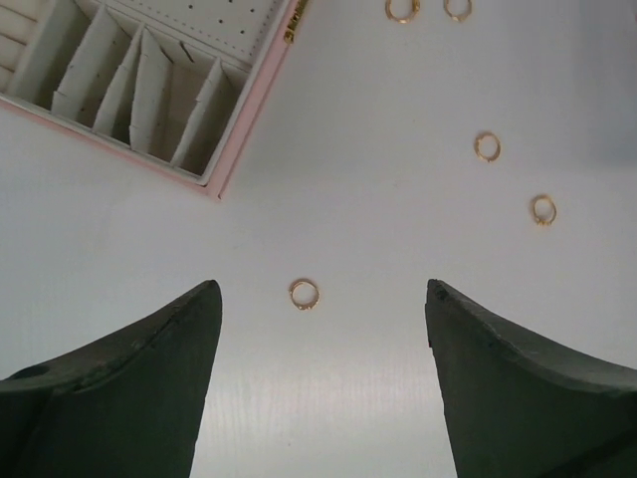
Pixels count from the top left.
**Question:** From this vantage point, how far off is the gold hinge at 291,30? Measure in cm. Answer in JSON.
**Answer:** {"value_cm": 23}

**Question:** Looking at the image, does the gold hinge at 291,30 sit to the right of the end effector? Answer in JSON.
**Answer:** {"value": false}

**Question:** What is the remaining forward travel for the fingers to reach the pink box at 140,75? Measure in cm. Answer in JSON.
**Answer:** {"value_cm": 12}

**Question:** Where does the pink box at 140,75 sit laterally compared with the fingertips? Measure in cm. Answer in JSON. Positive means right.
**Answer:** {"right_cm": -9}

